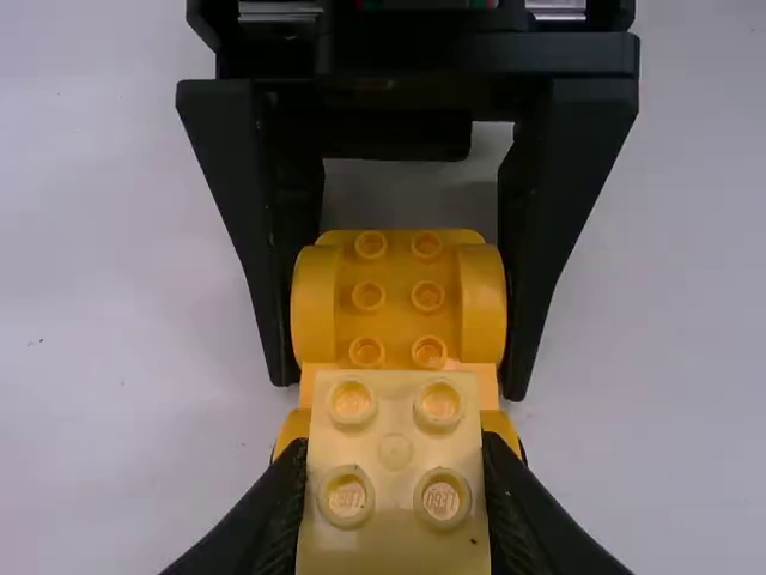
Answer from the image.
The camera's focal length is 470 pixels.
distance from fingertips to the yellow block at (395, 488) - 13 millimetres
